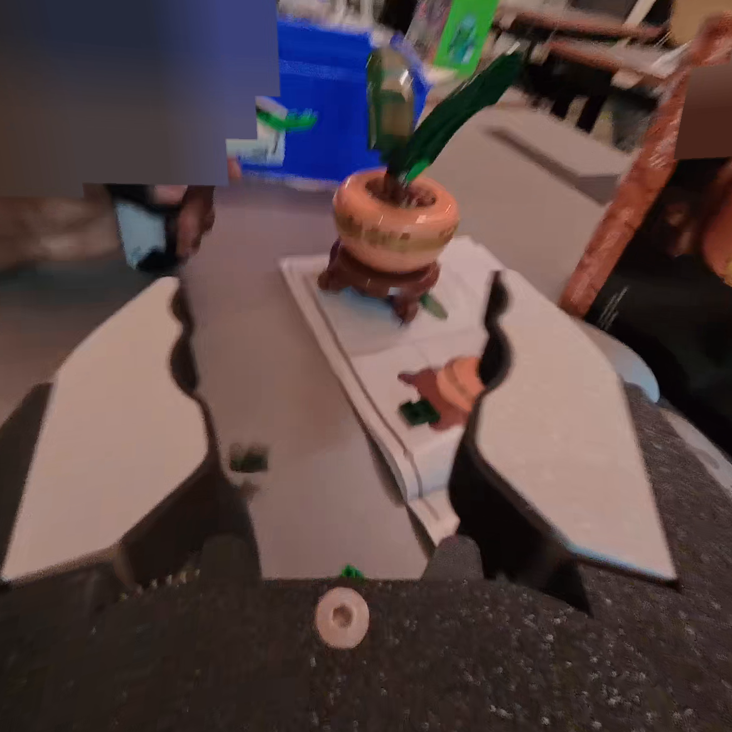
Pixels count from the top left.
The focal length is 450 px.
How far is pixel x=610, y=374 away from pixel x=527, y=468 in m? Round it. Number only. 0.03
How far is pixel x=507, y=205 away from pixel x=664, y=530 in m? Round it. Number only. 0.45
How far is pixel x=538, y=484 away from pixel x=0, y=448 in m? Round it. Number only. 0.09
